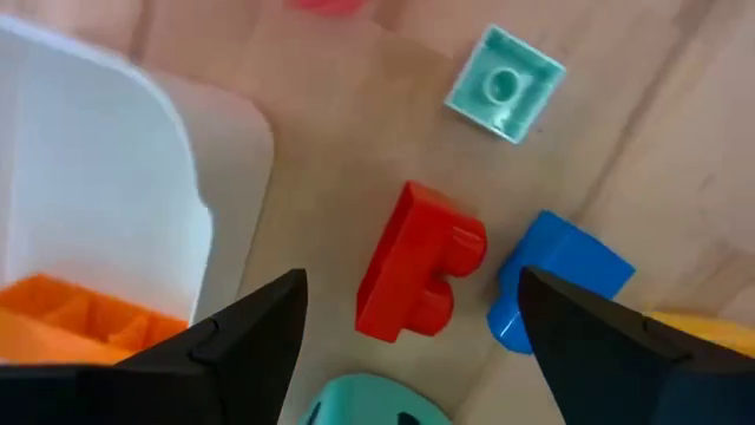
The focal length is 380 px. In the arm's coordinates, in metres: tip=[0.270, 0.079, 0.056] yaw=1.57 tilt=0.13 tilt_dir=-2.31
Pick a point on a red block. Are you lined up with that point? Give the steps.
Red block: at (419, 266)
Spot straight below the gripper: (416, 238)
Offset right in the image ~ 0.002 m
Offset up in the image ~ -0.012 m
Image right, in the arm's axes = (cos(yaw), sin(yaw)) = (cos(1.57), sin(1.57)) = (0.001, 1.000)
Image up, in the arm's axes = (-sin(yaw), cos(yaw)) = (-1.000, 0.001)
Move = offset right * image right + offset up * image up = 0.002 * (0.001, 1.000) + (-0.012) * (-1.000, 0.001) = (0.012, 0.002) m
Target = tip + move = (0.270, 0.079) + (0.012, 0.002) = (0.282, 0.081) m
Distance to move = sqrt(0.012**2 + 0.002**2) = 0.012 m
Lined up (within 0.02 m)? 0.012 < 0.02, so yes
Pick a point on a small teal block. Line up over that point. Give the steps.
Small teal block: at (506, 83)
Spot straight below the gripper: (416, 238)
Offset right in the image ~ 0.032 m
Offset up in the image ~ 0.057 m
Image right, in the arm's axes = (cos(yaw), sin(yaw)) = (cos(1.57), sin(1.57)) = (0.001, 1.000)
Image up, in the arm's axes = (-sin(yaw), cos(yaw)) = (-1.000, 0.001)
Move = offset right * image right + offset up * image up = 0.032 * (0.001, 1.000) + 0.057 * (-1.000, 0.001) = (-0.057, 0.032) m
Target = tip + move = (0.270, 0.079) + (-0.057, 0.032) = (0.213, 0.111) m
Distance to move = sqrt((-0.057)**2 + 0.032**2) = 0.065 m
Lined up before the move (within 0.02 m)? 0.065 >= 0.02, so no
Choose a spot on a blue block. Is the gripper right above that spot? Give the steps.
Blue block: at (572, 256)
Spot straight below the gripper: (416, 238)
Offset right in the image ~ 0.060 m
Offset up in the image ~ -0.007 m
Image right, in the arm's axes = (cos(yaw), sin(yaw)) = (cos(1.57), sin(1.57)) = (0.001, 1.000)
Image up, in the arm's axes = (-sin(yaw), cos(yaw)) = (-1.000, 0.001)
Move = offset right * image right + offset up * image up = 0.060 * (0.001, 1.000) + (-0.007) * (-1.000, 0.001) = (0.007, 0.060) m
Target = tip + move = (0.270, 0.079) + (0.007, 0.060) = (0.277, 0.139) m
Distance to move = sqrt(0.007**2 + 0.060**2) = 0.060 m
Lined up (within 0.02 m)? 0.060 >= 0.02, so no
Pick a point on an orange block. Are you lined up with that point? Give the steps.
Orange block: at (71, 312)
Spot straight below the gripper: (416, 238)
Offset right in the image ~ -0.168 m
Offset up in the image ~ -0.047 m
Image right, in the arm's axes = (cos(yaw), sin(yaw)) = (cos(1.57), sin(1.57)) = (0.001, 1.000)
Image up, in the arm's axes = (-sin(yaw), cos(yaw)) = (-1.000, 0.001)
Move = offset right * image right + offset up * image up = -0.168 * (0.001, 1.000) + (-0.047) * (-1.000, 0.001) = (0.047, -0.168) m
Target = tip + move = (0.270, 0.079) + (0.047, -0.168) = (0.317, -0.089) m
Distance to move = sqrt(0.047**2 + (-0.168)**2) = 0.174 m
Lined up (within 0.02 m)? 0.174 >= 0.02, so no
